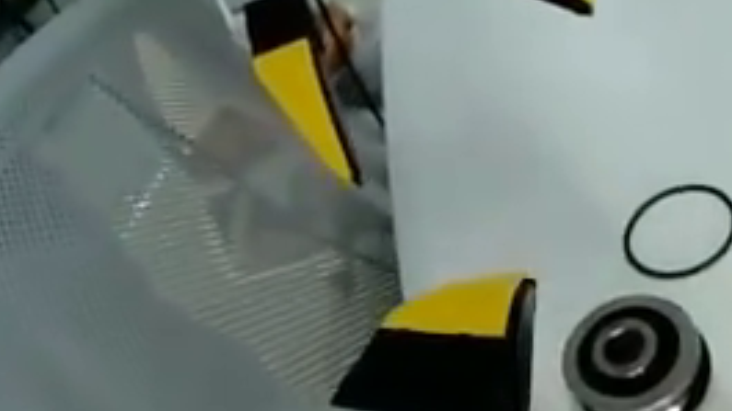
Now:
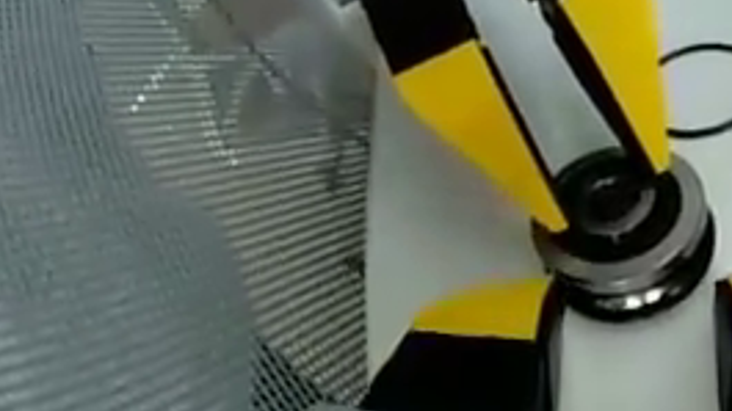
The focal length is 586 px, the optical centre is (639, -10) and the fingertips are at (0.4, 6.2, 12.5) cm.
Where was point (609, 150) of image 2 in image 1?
[613, 303]
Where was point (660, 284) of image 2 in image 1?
[673, 403]
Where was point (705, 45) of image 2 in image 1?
[678, 188]
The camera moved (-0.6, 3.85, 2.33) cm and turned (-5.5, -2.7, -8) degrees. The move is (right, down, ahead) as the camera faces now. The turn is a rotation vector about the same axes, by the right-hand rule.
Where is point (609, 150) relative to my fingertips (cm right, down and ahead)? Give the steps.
Match in image 1: (613, 303)
Lens distortion: too large to triangulate
Estimated depth: about 14.2 cm
Right of the camera = (x - centre x) * depth / focal length = (609 - 639) * 14.2 / 586 = -0.7 cm
Down from the camera = (y - centre y) * depth / focal length = (150 - (-10)) * 14.2 / 586 = 3.9 cm
Offset = (right, down, depth) - fingertips = (-0.7, 3.9, 14.2) - (0.4, 6.2, 12.5) = (-1.1, -2.3, 1.7) cm
Would closing now pinch that exact spot? no
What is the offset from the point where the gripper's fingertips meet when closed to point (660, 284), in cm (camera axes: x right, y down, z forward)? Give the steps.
Match in image 1: (673, 403)
Lens distortion: too large to triangulate
Estimated depth: about 11.5 cm
Right of the camera: about 0.4 cm
Down from the camera: about 6.3 cm
Offset = (right, down, depth) - fingertips = (0.4, 6.3, 11.5) - (0.4, 6.2, 12.5) = (0.0, 0.1, -1.0) cm
Would closing now pinch that exact spot? yes
